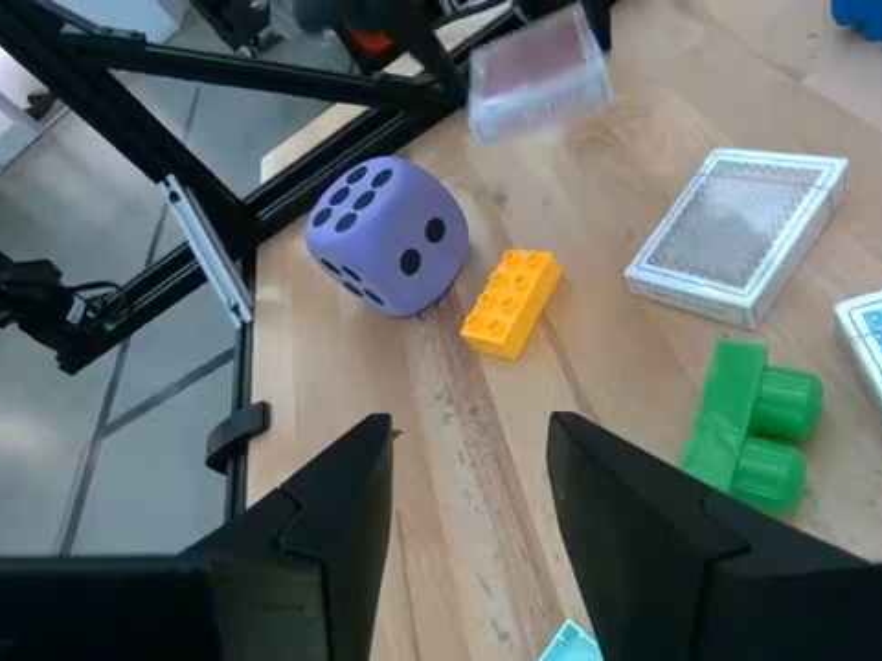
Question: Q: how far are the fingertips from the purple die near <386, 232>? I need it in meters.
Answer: 0.267 m.

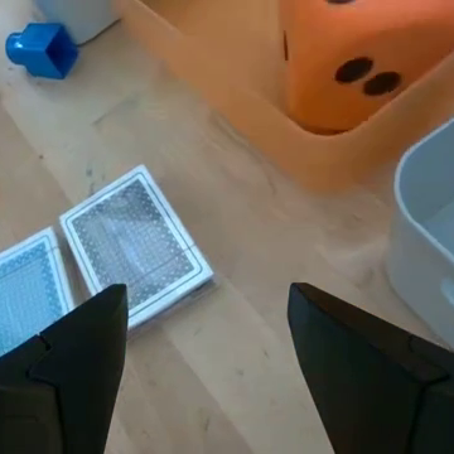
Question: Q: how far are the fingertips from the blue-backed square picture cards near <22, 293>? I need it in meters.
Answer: 0.173 m.

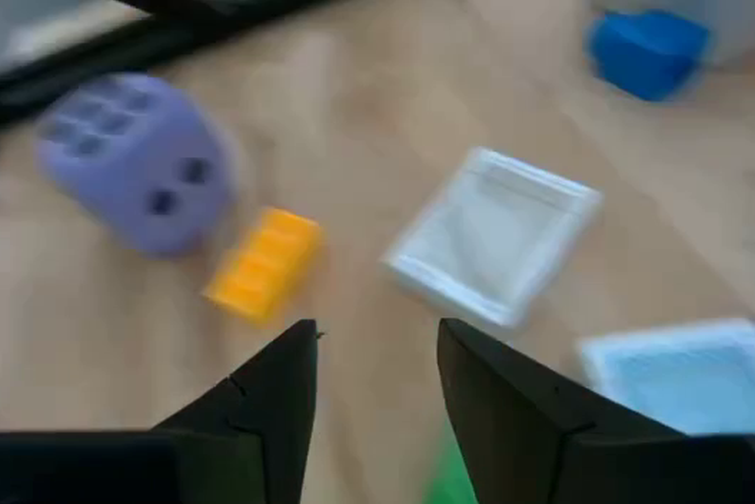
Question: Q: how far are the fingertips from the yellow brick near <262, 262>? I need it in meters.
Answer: 0.149 m.

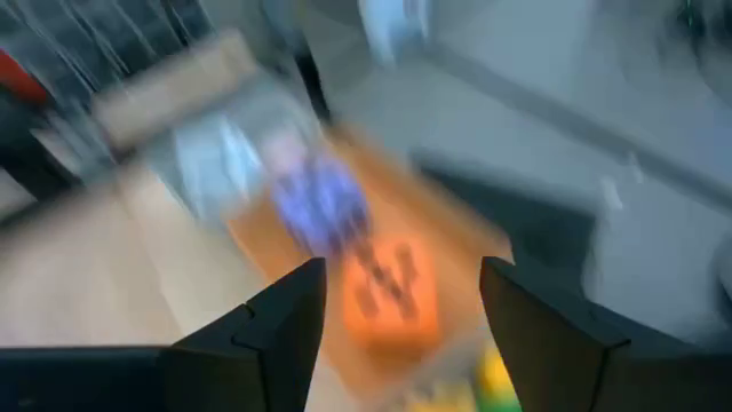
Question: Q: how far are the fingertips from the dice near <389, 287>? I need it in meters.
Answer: 0.198 m.

